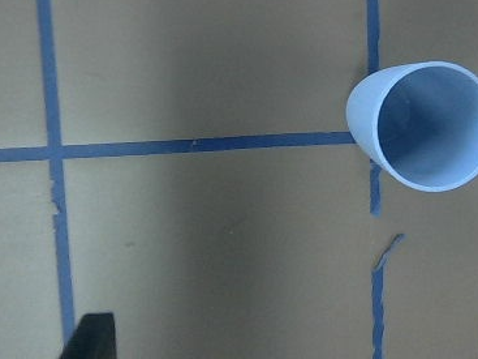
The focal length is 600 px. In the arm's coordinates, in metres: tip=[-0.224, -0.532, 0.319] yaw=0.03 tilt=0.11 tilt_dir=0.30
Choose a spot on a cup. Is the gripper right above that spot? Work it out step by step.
Cup: pixel (422, 118)
Where the gripper would land: (224, 151)
Offset right in the picture ≈ 0.155 m
Offset up in the picture ≈ 0.022 m
Picture right, in the arm's axes = (cos(yaw), sin(yaw)) = (cos(0.03), sin(0.03)) = (1.000, 0.030)
Picture up, in the arm's axes = (-sin(yaw), cos(yaw)) = (-0.030, 1.000)
Move = offset right × picture right + offset up × picture up = 0.155 × (1.000, 0.030) + 0.022 × (-0.030, 1.000) = (0.154, 0.027) m
Target = tip + move = (-0.224, -0.532) + (0.154, 0.027) = (-0.070, -0.505) m
Length of the move = √(0.154² + 0.027²) = 0.156 m
Lined up (within 0.02 m)? 0.156 ≥ 0.02, so no
